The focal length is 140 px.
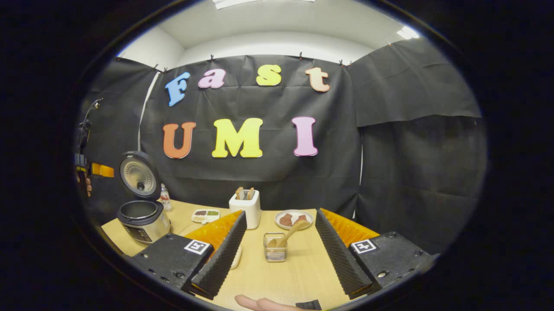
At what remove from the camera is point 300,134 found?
3.063ft

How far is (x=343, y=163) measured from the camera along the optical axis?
36.93 inches

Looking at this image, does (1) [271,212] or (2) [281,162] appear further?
(2) [281,162]

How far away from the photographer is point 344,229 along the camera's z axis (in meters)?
0.098

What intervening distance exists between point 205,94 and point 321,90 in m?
0.925

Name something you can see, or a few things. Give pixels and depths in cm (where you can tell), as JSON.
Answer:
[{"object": "cooker", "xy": [143, 218]}, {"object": "white toaster", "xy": [247, 208]}, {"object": "small divided dish", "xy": [205, 214], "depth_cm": 66.2}, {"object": "bottle", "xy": [165, 198], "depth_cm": 58.6}, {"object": "wire chopstick holder", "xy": [275, 247]}, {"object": "wooden spoon", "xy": [288, 235], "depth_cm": 37.6}]

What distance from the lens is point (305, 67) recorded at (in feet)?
3.242

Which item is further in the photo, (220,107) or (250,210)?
(220,107)

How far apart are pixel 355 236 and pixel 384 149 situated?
898 mm

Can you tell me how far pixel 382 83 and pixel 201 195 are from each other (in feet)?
5.298

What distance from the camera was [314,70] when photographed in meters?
0.984

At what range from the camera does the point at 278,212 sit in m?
0.782

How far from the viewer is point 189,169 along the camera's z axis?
34.15 inches

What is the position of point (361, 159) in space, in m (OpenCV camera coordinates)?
(0.638, 0.010, 0.940)

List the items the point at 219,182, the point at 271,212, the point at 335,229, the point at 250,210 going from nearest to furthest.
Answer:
1. the point at 335,229
2. the point at 250,210
3. the point at 271,212
4. the point at 219,182

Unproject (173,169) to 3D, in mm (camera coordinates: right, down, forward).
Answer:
(-792, 99, 834)

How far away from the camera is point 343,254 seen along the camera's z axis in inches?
2.55

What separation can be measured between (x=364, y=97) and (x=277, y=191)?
1.062 meters
